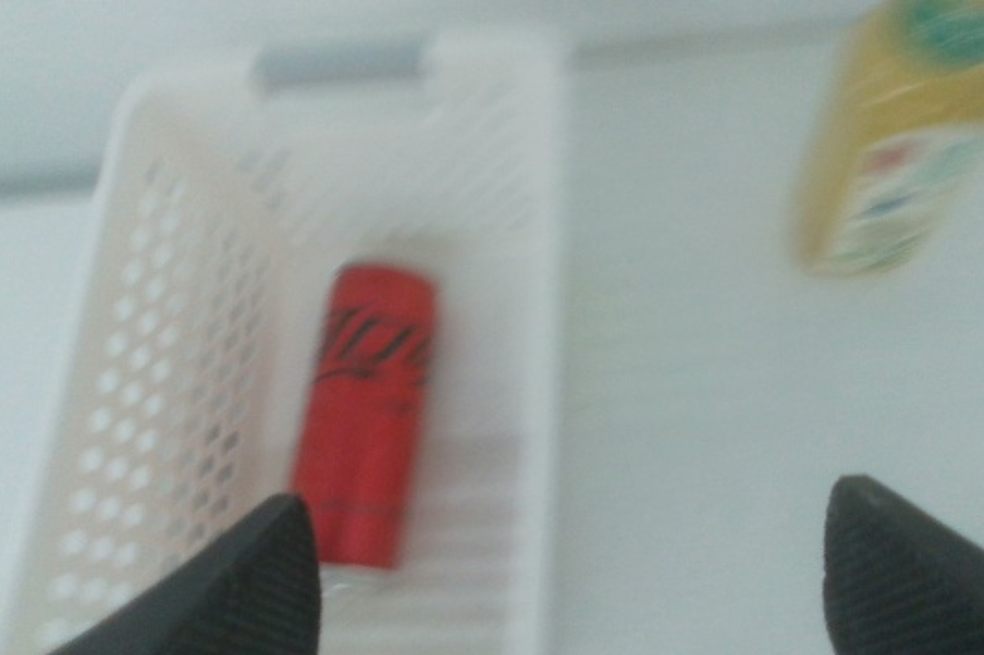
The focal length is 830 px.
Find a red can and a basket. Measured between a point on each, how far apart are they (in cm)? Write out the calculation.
Red can: pixel (365, 416), depth: about 35.6 cm
Basket: pixel (308, 159), depth: about 38.7 cm
Difference in the image plane: about 12.1 cm
Depth difference = 38.7 - 35.6 = 3.1 cm
Distance = sqrt(difference in the image plane^2 + depth difference^2) = sqrt(12.1^2 + 3.1^2) = 12.5 cm
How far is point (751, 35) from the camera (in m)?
0.47
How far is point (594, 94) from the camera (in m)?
0.47
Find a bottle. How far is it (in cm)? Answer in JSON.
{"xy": [937, 63], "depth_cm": 28.8}
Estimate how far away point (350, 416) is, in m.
0.35
